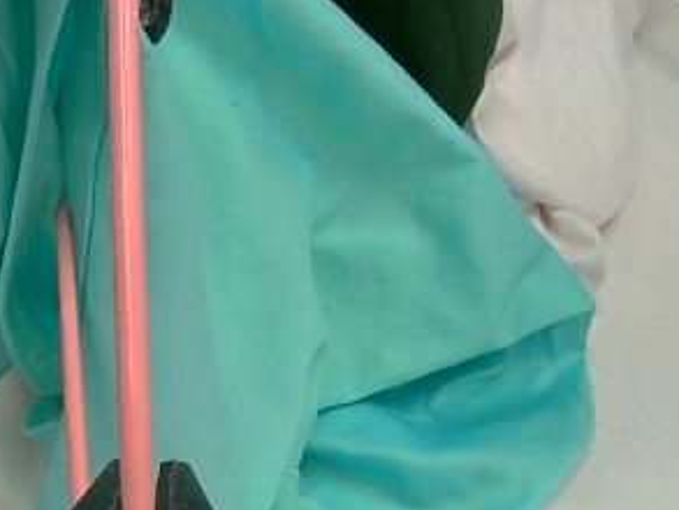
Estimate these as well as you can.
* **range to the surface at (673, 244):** 592 millimeters
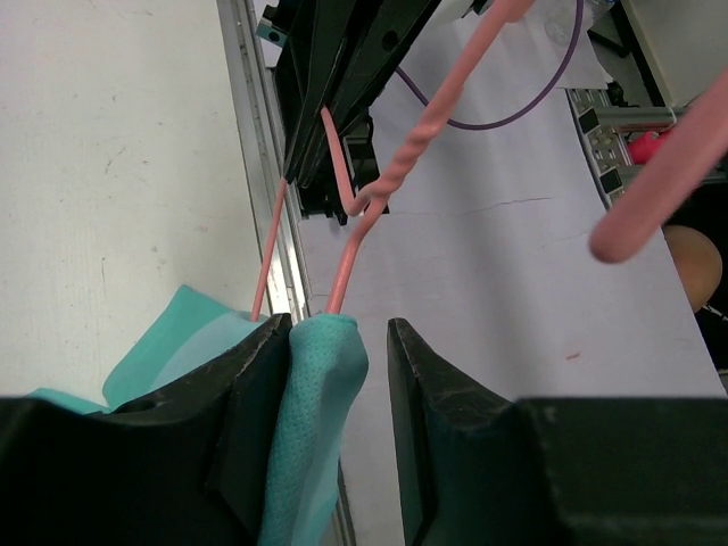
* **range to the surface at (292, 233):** 518 millimeters
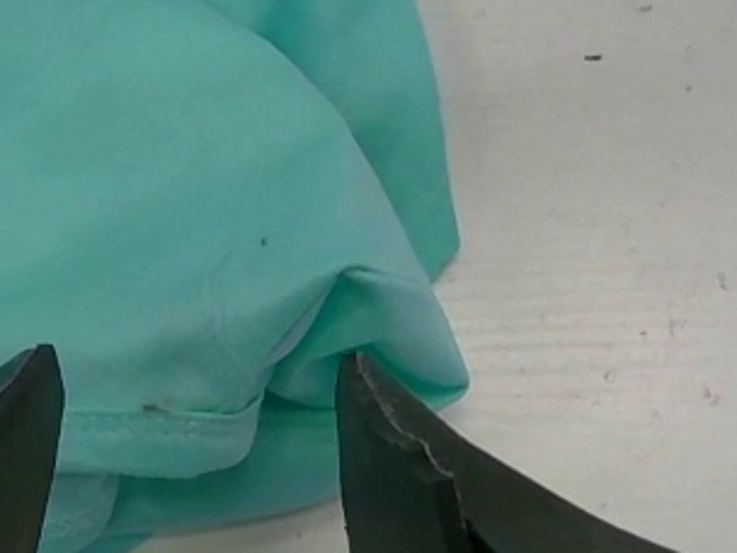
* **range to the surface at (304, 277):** 219 millimeters
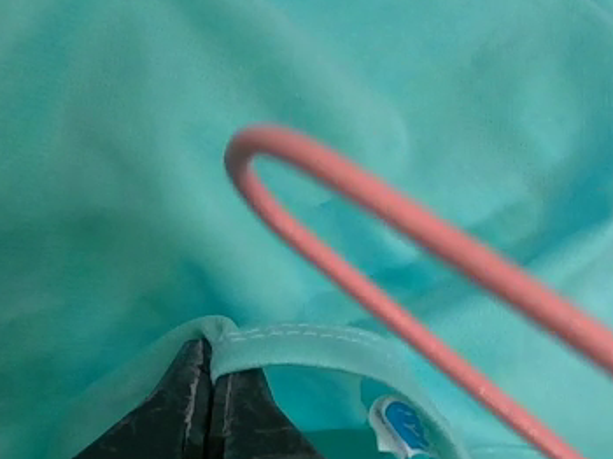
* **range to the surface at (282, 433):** 92 millimeters
